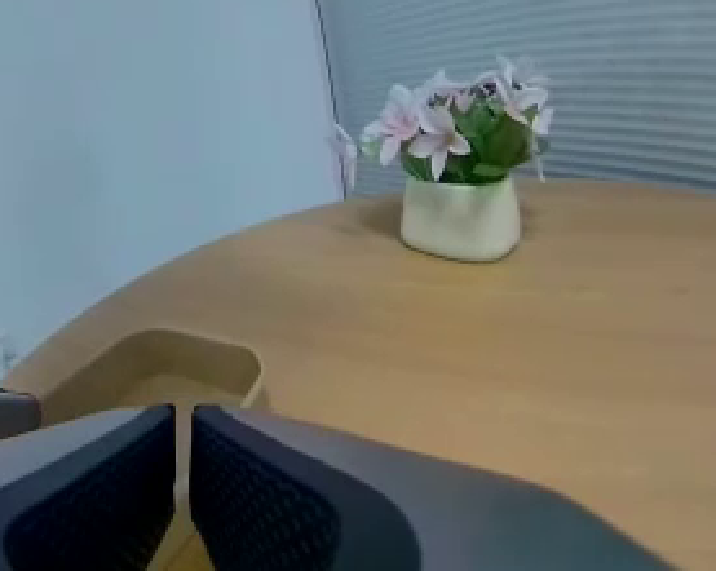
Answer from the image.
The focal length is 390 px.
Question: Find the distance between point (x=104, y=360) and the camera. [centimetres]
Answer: 19.6

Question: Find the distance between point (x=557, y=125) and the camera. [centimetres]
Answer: 69.0

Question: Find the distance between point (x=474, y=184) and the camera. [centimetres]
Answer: 38.8

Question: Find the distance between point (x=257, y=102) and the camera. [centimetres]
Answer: 106.9

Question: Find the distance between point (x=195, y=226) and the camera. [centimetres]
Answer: 107.0

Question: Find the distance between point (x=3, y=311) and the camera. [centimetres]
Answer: 76.2

